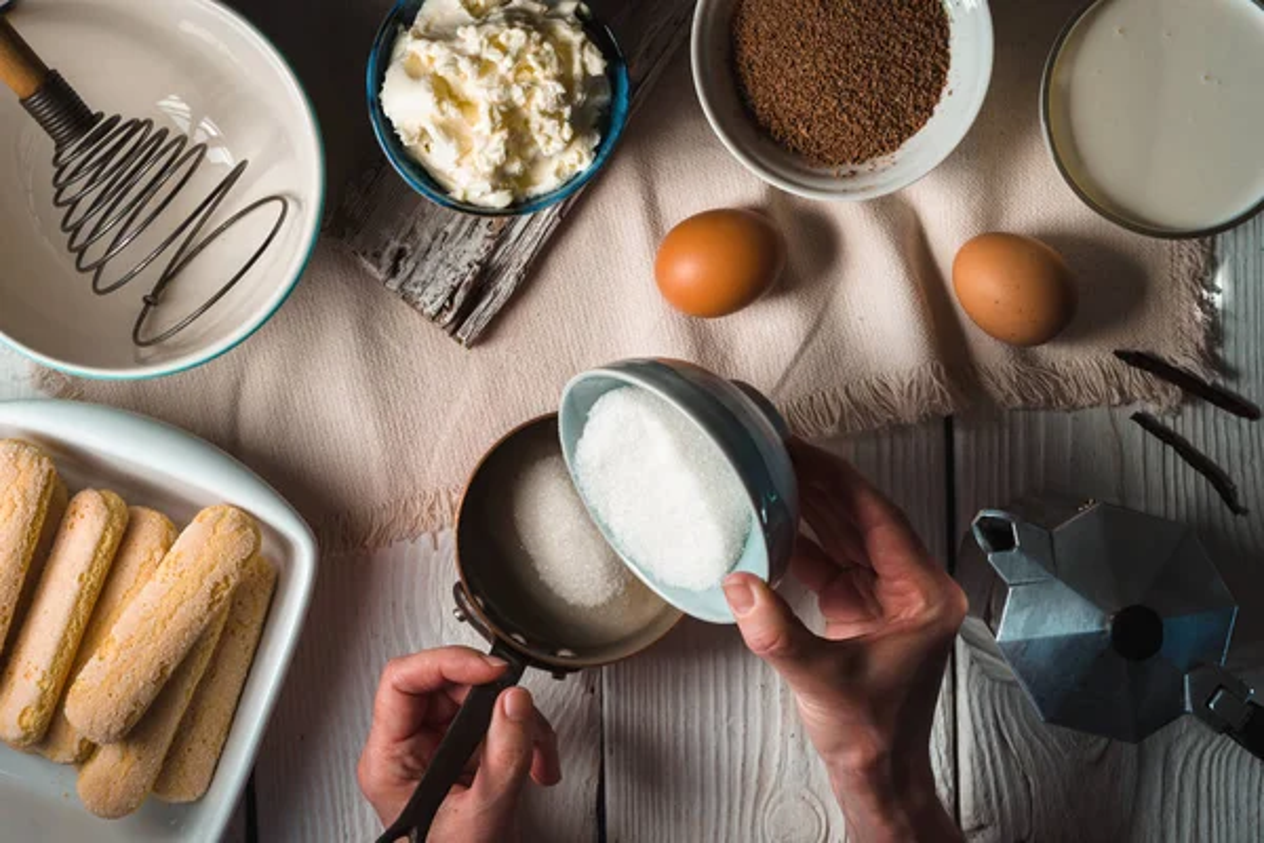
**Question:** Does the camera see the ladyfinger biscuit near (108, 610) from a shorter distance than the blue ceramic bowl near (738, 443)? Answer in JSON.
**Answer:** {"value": false}

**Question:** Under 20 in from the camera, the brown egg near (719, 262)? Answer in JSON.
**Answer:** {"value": false}

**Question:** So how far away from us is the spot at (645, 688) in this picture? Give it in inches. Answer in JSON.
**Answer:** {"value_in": 32.5}

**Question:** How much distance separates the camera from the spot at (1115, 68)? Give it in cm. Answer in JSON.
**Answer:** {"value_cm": 76.6}

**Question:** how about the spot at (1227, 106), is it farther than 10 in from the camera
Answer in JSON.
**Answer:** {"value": true}

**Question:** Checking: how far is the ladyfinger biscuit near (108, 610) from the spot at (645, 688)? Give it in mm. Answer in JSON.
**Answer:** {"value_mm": 246}

